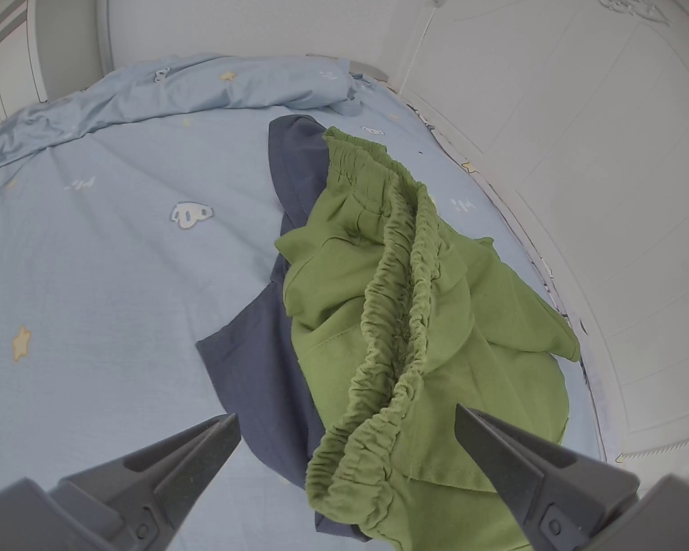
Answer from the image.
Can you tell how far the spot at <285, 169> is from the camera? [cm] 27.9 centimeters.
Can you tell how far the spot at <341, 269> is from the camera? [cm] 14.1 centimeters.
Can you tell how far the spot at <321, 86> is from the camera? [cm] 43.2 centimeters.
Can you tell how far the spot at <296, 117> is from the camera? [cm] 33.3 centimeters.
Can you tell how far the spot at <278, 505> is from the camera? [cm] 10.9 centimeters.
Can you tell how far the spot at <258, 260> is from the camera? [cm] 21.4 centimeters.
